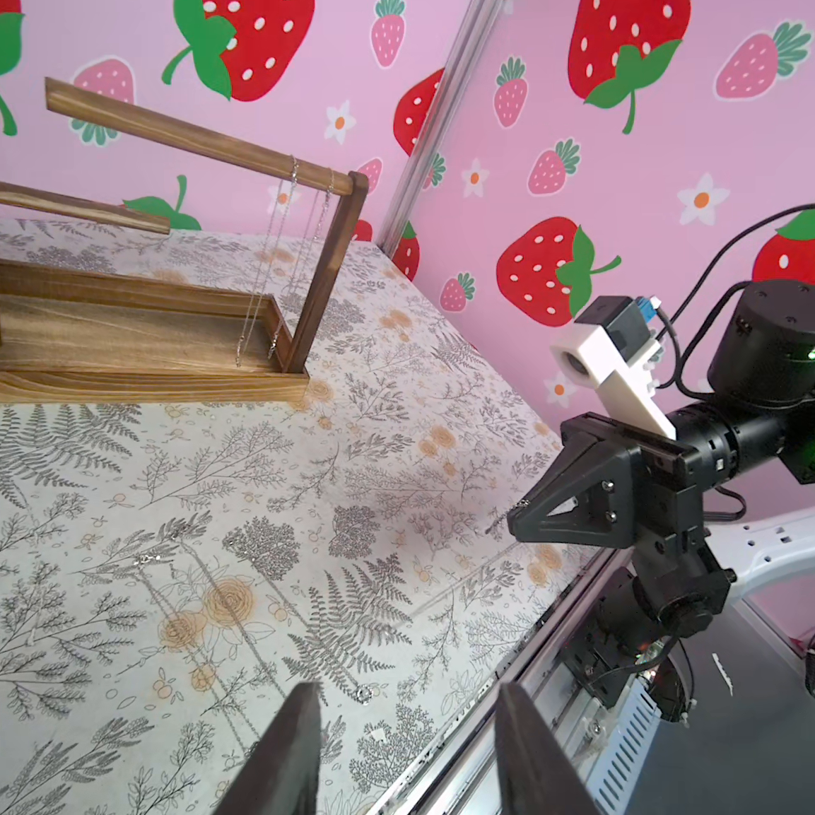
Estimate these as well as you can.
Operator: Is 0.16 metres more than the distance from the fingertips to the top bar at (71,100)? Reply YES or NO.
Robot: NO
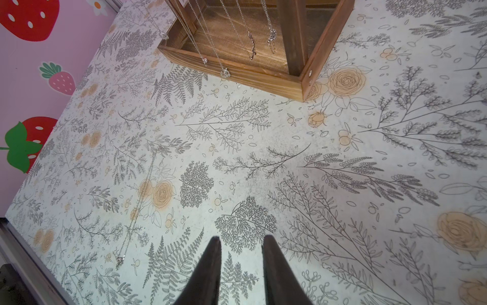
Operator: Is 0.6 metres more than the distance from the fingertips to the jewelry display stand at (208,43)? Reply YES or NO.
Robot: YES
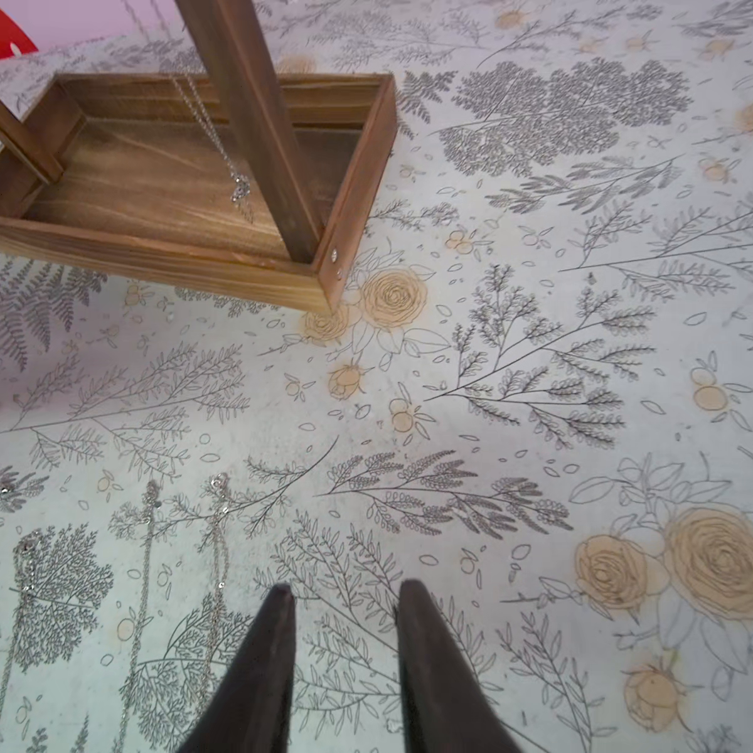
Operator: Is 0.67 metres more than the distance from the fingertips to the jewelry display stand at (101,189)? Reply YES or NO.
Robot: YES
